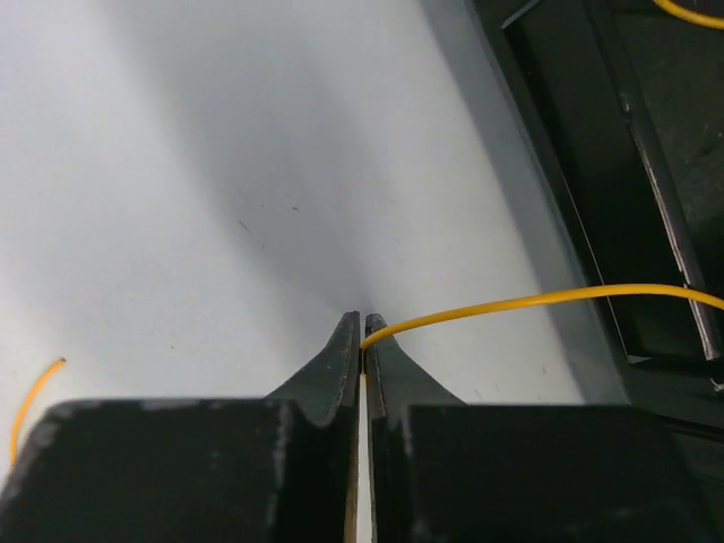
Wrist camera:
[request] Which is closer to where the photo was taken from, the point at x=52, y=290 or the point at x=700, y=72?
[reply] the point at x=700, y=72
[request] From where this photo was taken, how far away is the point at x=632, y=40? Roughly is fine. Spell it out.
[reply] twelve centimetres
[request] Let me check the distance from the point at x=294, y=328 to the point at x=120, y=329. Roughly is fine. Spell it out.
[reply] seven centimetres
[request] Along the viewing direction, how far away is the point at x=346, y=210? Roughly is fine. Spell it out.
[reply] fifteen centimetres
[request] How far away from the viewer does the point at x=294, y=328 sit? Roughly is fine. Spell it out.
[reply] sixteen centimetres
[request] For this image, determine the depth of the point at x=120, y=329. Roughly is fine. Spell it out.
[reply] seventeen centimetres
